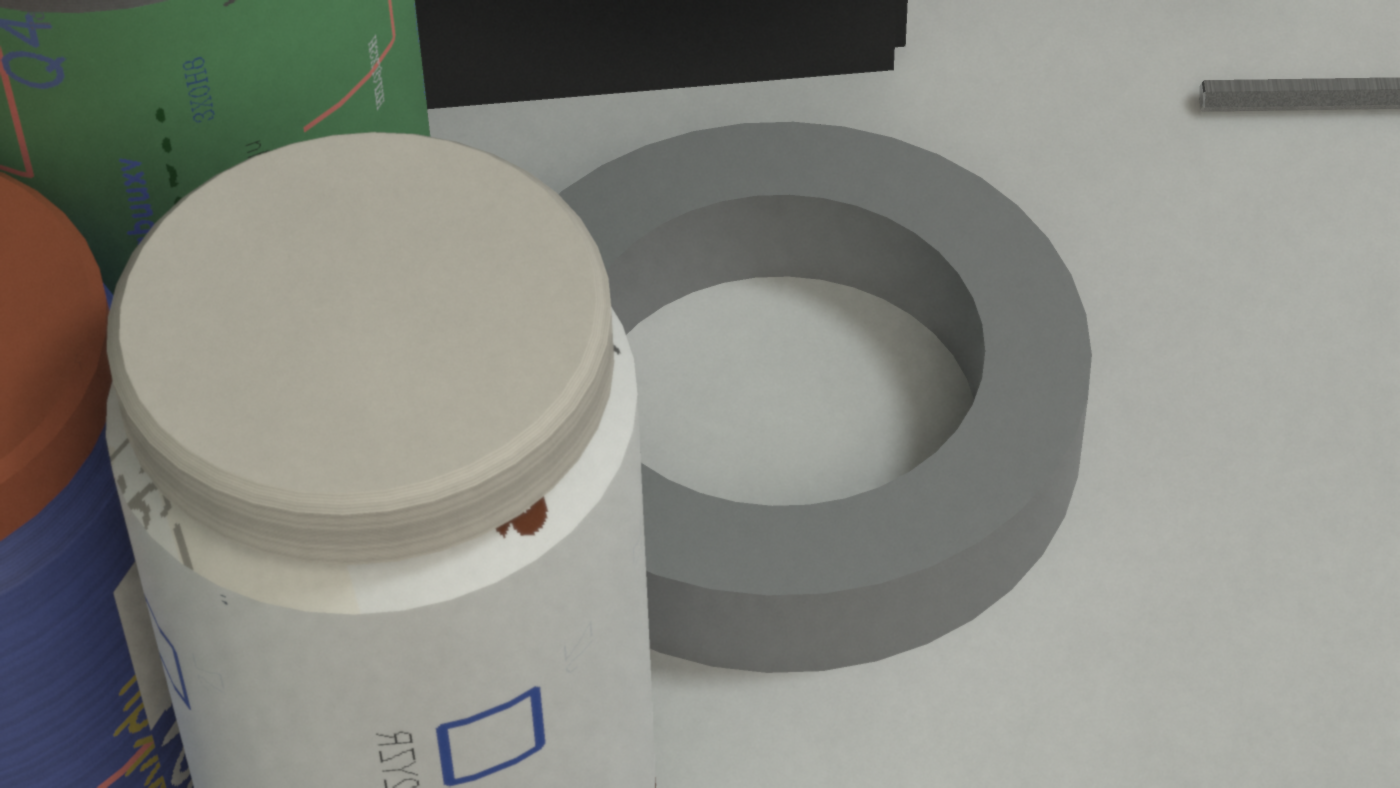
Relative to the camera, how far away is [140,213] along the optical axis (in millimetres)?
497

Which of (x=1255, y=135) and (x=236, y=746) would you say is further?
(x=1255, y=135)

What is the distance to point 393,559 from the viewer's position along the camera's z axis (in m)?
0.419

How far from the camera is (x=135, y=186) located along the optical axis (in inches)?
19.37

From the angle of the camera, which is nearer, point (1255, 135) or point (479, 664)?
point (479, 664)

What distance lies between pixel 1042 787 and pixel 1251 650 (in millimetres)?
49

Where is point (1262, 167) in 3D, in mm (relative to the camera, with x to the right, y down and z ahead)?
(116, -47, 652)

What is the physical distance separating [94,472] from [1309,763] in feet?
0.735

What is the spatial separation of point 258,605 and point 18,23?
101mm

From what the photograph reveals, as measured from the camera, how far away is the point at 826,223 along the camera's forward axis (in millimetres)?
621

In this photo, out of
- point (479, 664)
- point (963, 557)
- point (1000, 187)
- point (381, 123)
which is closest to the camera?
point (479, 664)

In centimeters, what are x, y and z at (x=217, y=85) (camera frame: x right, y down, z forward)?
(-7.3, -4.7, 48.0)

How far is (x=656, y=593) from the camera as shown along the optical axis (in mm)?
564

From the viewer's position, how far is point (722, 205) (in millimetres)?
617

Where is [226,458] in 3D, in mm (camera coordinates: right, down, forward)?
(-62, 8, 414)

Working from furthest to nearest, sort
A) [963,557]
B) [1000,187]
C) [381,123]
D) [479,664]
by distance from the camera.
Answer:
1. [1000,187]
2. [963,557]
3. [381,123]
4. [479,664]

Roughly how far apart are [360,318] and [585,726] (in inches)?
3.00

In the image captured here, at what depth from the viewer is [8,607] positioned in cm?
46.1

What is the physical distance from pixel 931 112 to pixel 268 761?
0.849 ft

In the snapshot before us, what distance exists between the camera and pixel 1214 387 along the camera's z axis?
24.23 inches

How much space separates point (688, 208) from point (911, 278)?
0.151ft

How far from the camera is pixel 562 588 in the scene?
0.438m

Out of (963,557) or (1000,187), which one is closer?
(963,557)
